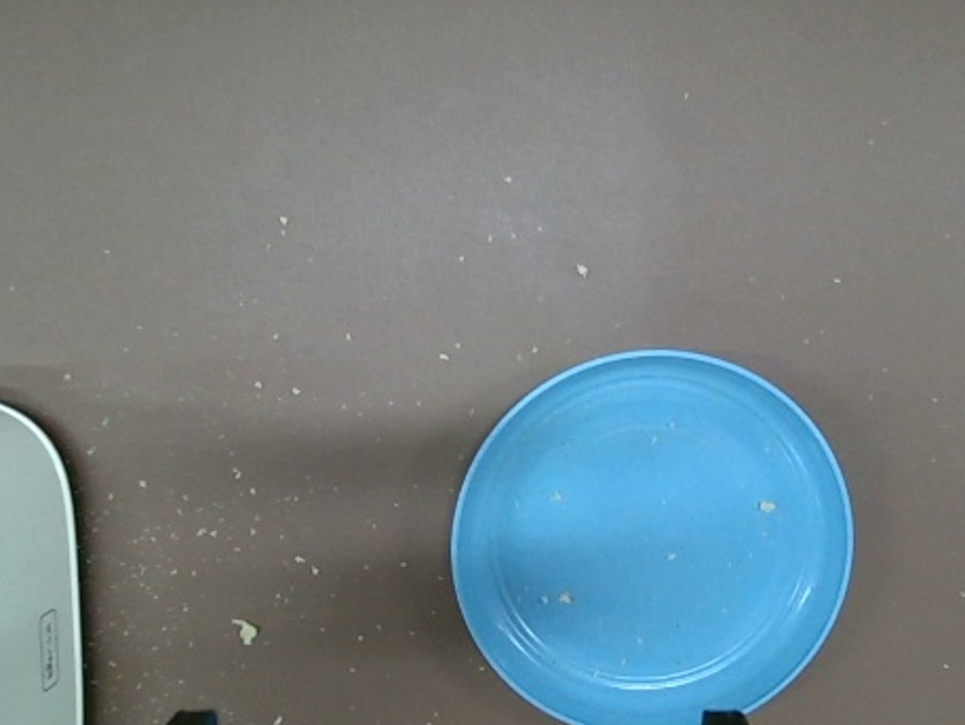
object width the blue plate at column 656, row 530 (cm):
20
lens-to-blue plate at column 656, row 530 distance (cm):
42
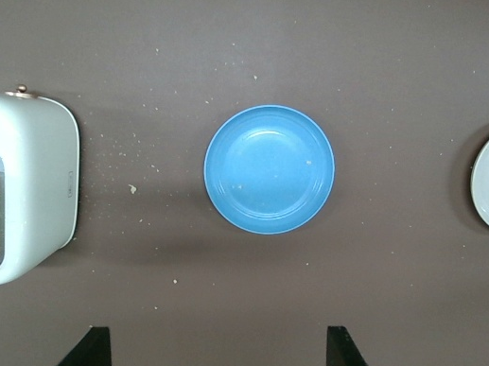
lens-to-white toaster at column 23, row 130 distance (cm):
40
